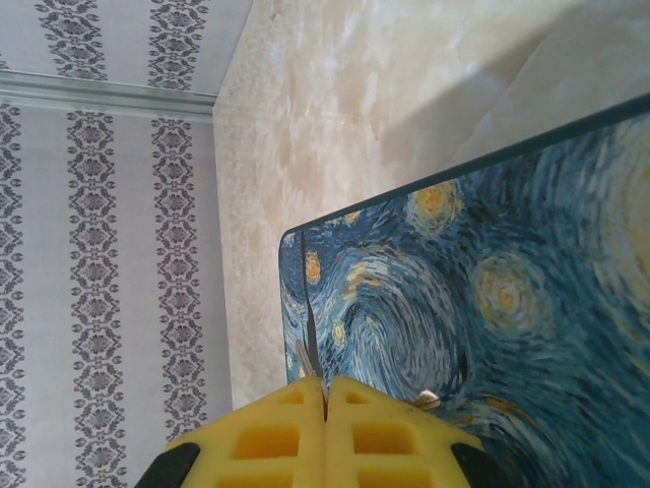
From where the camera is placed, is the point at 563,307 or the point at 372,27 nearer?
the point at 563,307

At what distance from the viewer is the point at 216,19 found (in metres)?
0.546

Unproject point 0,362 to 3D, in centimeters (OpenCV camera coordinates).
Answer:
(-49.0, 17.2, 59.6)

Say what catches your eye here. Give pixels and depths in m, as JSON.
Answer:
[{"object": "key", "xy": [306, 359], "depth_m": 0.159}]

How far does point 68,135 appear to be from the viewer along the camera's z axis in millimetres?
669

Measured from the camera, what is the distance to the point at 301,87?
342mm

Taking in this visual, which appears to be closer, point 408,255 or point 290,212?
point 408,255

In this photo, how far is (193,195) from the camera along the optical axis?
746 mm

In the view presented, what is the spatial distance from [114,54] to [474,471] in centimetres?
72.1

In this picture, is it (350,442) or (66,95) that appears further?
(66,95)

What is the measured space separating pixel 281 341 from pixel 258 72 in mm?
302

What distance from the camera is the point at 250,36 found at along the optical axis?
0.479 meters

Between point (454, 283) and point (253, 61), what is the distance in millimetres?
457

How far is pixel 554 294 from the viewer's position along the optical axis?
72 millimetres

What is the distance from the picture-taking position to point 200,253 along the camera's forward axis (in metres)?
0.738

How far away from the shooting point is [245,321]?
561 millimetres

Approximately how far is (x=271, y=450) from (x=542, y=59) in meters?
0.152

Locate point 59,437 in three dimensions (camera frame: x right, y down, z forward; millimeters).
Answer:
(-414, 295, 615)
